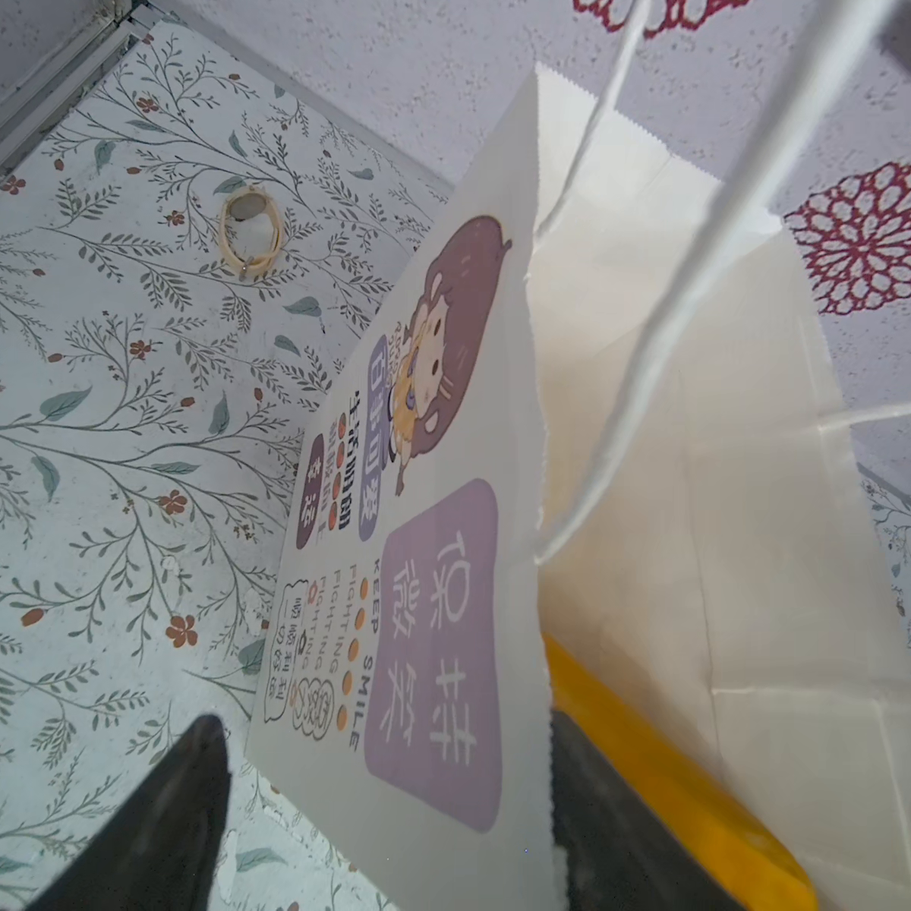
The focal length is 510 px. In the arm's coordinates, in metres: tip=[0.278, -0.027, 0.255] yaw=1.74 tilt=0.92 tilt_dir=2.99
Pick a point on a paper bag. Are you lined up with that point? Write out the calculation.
Paper bag: at (401, 738)
Going straight down, the gripper lands at: (223, 697)
Gap right in the image ≈ 0.015 m
Gap up in the image ≈ -0.002 m
Image right, in the arm's axes = (cos(yaw), sin(yaw)) = (cos(1.74), sin(1.74)) = (-0.168, 0.986)
Image up, in the arm's axes = (-sin(yaw), cos(yaw)) = (-0.986, -0.168)
Move = gap right * image right + gap up * image up = 0.015 * (-0.168, 0.986) + (-0.002) * (-0.986, -0.168) = (-0.001, 0.015) m
Target = tip + move = (0.278, -0.027) + (-0.001, 0.015) = (0.277, -0.012) m
Distance to move = sqrt((-0.001)^2 + 0.015^2) = 0.015 m
Lined up (within 0.02 m)? 0.015 < 0.02, so yes
